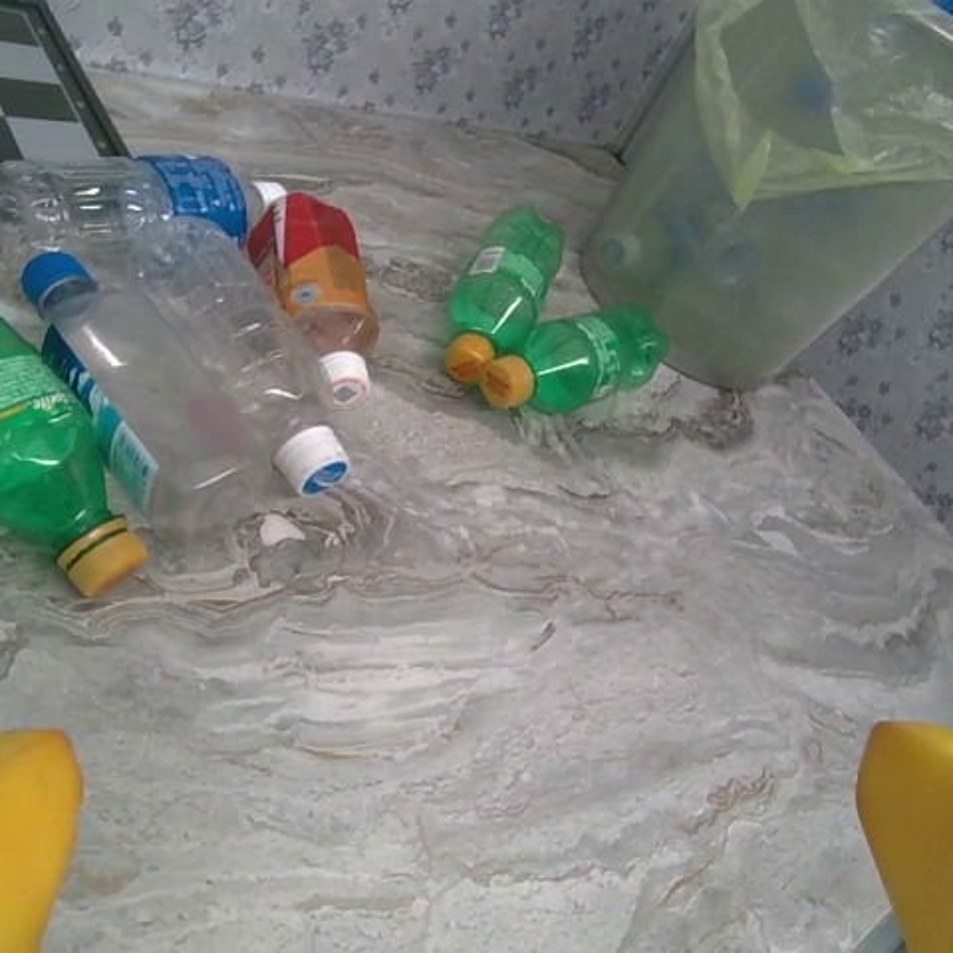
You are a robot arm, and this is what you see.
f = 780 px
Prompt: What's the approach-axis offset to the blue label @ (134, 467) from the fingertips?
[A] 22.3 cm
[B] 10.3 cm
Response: A

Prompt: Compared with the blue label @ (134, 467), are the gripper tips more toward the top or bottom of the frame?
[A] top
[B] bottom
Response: B

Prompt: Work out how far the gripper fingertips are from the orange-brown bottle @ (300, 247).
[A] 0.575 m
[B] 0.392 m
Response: B

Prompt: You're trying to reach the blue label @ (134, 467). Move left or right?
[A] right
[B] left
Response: B

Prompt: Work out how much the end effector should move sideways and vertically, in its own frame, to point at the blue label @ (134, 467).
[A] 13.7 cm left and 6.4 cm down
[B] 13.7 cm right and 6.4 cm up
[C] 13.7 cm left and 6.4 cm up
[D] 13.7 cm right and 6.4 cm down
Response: A

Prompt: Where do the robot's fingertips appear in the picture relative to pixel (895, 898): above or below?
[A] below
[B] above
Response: B

